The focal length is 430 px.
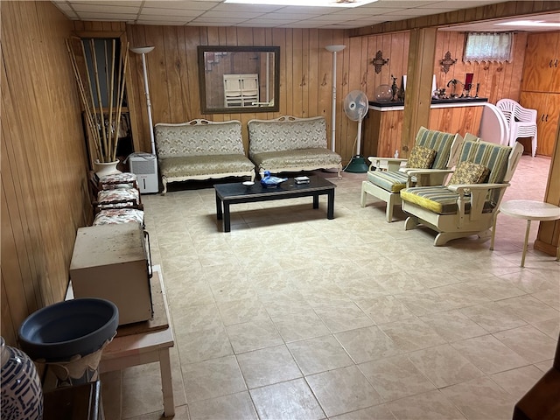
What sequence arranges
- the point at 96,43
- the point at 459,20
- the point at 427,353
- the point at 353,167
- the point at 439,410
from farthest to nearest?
the point at 353,167, the point at 96,43, the point at 459,20, the point at 427,353, the point at 439,410

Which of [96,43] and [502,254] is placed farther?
[96,43]

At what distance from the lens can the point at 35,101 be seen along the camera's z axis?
2.39 m

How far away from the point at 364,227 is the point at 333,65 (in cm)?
306

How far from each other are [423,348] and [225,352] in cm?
112

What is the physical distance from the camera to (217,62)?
19.5ft

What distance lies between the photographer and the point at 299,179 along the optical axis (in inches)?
182

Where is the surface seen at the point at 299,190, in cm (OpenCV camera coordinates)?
(20, -20, 441)

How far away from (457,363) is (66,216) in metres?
2.64

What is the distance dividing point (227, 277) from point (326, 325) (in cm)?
96

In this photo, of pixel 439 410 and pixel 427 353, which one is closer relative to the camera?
pixel 439 410

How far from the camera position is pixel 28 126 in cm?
213

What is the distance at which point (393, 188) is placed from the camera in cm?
443

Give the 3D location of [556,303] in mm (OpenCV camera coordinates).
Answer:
(1859, 627, 2912)

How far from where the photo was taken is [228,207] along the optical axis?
13.6ft

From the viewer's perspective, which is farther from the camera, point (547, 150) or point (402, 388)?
point (547, 150)

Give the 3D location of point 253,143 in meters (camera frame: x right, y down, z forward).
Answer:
(-0.38, -0.95, 6.22)

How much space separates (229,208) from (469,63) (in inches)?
217

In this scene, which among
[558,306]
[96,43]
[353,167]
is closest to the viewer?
[558,306]

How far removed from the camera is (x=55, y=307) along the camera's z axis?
5.11 feet

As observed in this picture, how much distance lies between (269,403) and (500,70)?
7.73 m

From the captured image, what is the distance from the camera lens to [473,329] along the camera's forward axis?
263 centimetres

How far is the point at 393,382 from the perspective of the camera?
2203 mm
